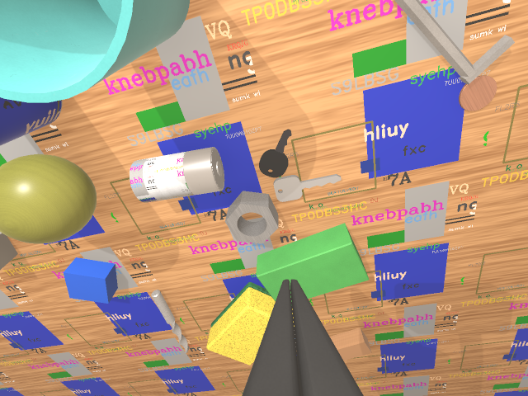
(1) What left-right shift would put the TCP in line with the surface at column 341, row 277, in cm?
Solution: 6 cm right
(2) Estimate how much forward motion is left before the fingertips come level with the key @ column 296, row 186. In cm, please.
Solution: 10 cm
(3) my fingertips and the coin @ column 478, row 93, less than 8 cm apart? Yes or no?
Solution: No
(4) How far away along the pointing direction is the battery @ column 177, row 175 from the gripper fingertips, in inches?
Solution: 3 in
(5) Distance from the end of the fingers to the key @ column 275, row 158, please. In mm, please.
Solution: 106 mm
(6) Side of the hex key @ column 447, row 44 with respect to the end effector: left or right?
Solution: Right
